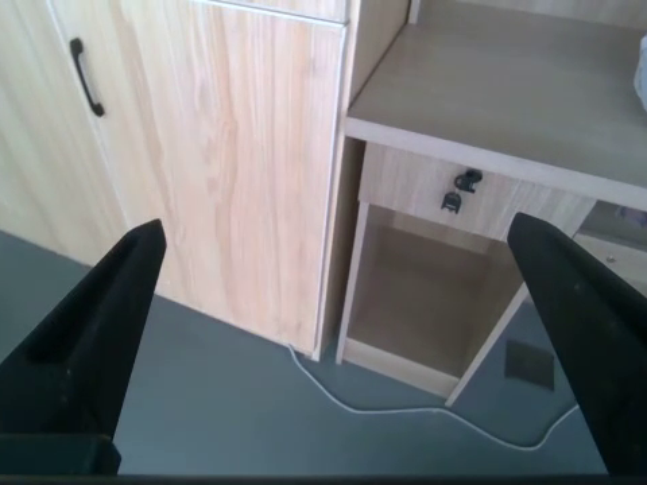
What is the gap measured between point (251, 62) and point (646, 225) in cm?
53.9

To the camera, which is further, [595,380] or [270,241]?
[270,241]

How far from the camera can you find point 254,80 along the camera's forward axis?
0.567 metres

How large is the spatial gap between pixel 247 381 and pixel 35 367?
96.7cm

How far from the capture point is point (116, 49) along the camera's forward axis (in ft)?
1.979

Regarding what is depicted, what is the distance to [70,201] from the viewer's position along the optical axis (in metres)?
0.907

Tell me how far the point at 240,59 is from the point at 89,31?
0.232m

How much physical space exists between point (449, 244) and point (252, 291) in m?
0.531

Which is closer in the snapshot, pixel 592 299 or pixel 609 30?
pixel 592 299

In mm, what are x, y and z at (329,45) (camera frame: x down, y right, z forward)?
(-222, 6, 506)

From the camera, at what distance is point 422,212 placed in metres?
0.635

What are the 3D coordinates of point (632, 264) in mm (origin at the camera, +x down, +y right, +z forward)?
(29, 393, 593)

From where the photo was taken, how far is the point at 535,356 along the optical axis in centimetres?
109.9

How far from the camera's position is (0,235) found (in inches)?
45.08

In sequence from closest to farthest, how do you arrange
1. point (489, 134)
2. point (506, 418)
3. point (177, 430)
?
point (489, 134)
point (177, 430)
point (506, 418)

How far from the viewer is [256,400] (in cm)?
96.6

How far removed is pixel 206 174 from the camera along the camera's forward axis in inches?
27.94

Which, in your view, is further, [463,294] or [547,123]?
[463,294]

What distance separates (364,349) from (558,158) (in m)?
0.591

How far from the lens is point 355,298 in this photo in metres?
0.869

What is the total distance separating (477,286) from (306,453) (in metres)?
0.536

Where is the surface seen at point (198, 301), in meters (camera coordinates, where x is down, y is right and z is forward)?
(0.136, -0.287, 1.006)

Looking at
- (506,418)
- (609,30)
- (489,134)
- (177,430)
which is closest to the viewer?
(489,134)
